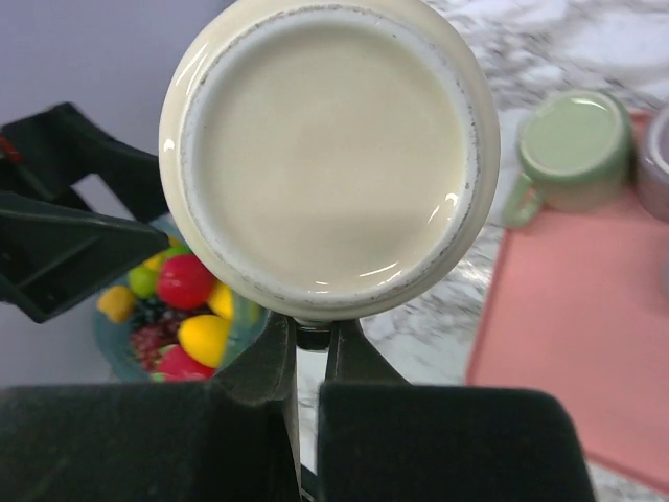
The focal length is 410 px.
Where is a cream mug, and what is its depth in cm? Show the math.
Location: (328, 151)
Edge pixels: (160, 160), (499, 160)
Apparent span = 499 - 160 = 339 px
True span ≈ 8.1 cm
Depth = focal length × true span / apparent span = 410 × 8.1 / 339 = 9.8 cm
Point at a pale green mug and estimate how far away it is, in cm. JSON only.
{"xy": [575, 141], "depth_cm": 31.7}
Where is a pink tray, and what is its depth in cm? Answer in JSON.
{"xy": [575, 326], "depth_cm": 37.1}
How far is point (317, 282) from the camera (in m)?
0.103
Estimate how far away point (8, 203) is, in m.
0.204
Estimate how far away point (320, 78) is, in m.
0.094
